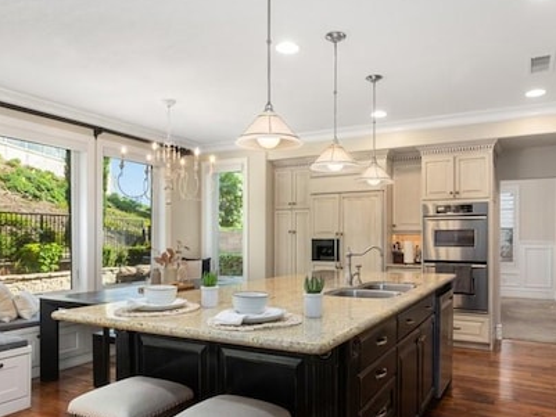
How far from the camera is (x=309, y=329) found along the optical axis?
1.68m

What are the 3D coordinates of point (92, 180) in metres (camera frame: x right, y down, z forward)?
(-2.07, -0.30, 5.18)

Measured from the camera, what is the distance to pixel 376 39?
3.08 m

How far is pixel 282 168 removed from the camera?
6269mm

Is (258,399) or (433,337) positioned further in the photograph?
(433,337)

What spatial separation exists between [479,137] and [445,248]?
1.31 meters

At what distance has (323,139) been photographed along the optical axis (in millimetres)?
5749

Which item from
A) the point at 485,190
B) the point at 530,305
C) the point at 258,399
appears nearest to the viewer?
the point at 258,399

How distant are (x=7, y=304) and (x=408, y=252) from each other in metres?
4.24

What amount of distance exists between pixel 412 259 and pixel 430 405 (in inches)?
99.7

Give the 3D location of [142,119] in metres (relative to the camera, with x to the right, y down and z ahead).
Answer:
(-1.55, -1.01, 5.34)

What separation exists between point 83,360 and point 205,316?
320 cm

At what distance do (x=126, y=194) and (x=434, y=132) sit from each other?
12.7 feet

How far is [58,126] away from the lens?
16.1 feet

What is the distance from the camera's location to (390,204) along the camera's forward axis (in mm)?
5565

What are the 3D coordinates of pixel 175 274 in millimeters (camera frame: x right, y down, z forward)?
(-1055, 706, 4639)

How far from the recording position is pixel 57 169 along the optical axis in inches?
198

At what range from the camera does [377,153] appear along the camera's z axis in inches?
212

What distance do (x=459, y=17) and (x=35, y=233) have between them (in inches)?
175

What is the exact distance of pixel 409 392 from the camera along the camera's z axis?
2.46 metres

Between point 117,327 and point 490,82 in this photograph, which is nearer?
point 117,327

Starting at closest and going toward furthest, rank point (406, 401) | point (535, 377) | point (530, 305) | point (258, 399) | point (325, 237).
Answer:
point (258, 399)
point (406, 401)
point (535, 377)
point (325, 237)
point (530, 305)

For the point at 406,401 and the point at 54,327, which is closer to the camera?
the point at 406,401
